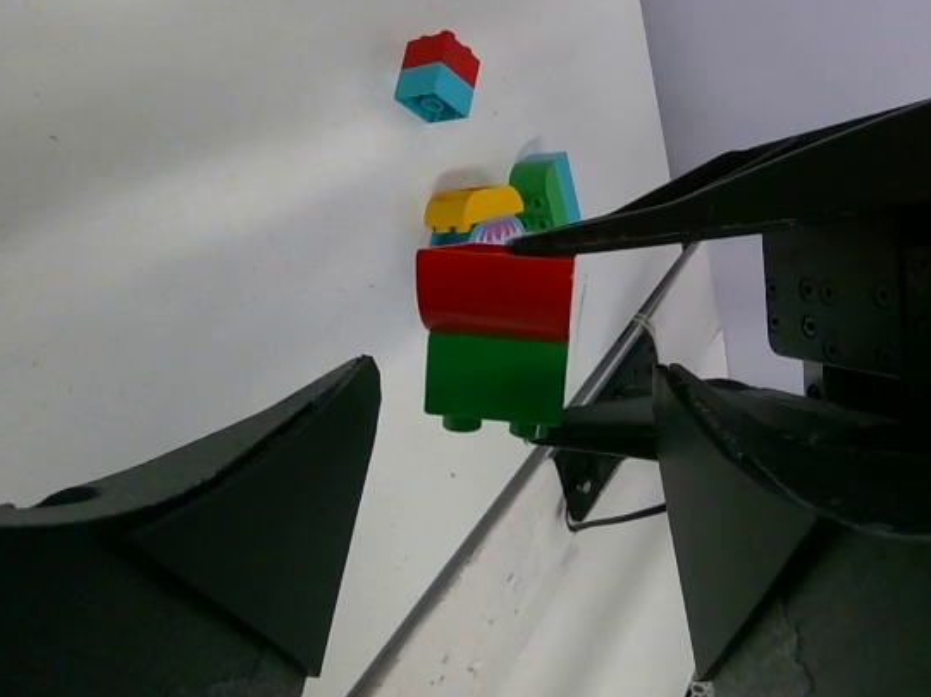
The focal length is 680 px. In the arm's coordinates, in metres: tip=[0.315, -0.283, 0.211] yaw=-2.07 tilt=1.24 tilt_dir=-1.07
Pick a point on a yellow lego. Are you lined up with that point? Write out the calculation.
Yellow lego: at (451, 210)
Where the gripper would land if it went straight down: (513, 371)
Gap right in the image ≈ 0.187 m (as if seen from straight overhead; perspective puts the point's pixel left of the landing spot)
Gap up in the image ≈ 0.075 m
Image right, in the arm's axes = (cos(yaw), sin(yaw)) = (cos(-2.07), sin(-2.07)) = (-0.479, -0.878)
Image up, in the arm's axes = (-sin(yaw), cos(yaw)) = (0.878, -0.479)
Move = gap right × image right + gap up × image up = 0.187 × (-0.479, -0.878) + 0.075 × (0.878, -0.479) = (-0.024, -0.200) m
Goal = tip + move = (0.315, -0.283) + (-0.024, -0.200) = (0.291, -0.483) m
Distance to move = √((-0.024)² + (-0.200)²) = 0.201 m
Lined up (within 0.02 m)? 0.201 ≥ 0.02, so no
